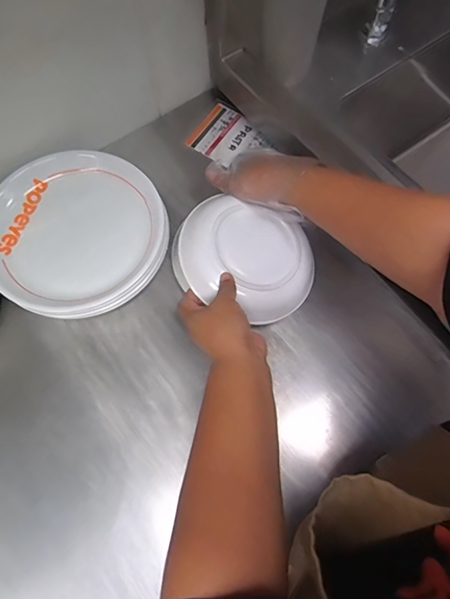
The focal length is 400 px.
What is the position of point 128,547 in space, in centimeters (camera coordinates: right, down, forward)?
(-10.2, 26.3, 42.2)

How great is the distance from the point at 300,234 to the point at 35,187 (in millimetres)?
354

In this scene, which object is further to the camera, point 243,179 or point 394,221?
point 243,179

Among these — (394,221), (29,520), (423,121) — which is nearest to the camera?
(394,221)

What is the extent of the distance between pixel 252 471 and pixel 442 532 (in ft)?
0.42

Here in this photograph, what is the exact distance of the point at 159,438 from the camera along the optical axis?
458 millimetres

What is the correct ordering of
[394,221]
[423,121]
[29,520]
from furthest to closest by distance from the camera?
[423,121]
[29,520]
[394,221]

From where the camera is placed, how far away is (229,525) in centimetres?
26.8

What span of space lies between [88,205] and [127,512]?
42.8cm

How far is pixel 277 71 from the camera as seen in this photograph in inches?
21.95

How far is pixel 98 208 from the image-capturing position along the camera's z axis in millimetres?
616

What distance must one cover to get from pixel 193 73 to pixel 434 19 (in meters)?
0.47

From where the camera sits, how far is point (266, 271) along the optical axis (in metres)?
0.47

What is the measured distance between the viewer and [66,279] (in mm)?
599

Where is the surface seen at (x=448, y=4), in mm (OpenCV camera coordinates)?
(383, -507, 684)

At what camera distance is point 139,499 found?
0.44m

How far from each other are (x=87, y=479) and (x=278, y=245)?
350mm

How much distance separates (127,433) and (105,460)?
0.124ft

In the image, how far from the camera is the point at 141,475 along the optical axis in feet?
1.47

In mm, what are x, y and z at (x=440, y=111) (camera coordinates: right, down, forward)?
(502, -438, 929)

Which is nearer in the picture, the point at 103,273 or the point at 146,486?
the point at 146,486

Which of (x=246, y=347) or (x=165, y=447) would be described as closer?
(x=246, y=347)

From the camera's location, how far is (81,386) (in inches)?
19.20
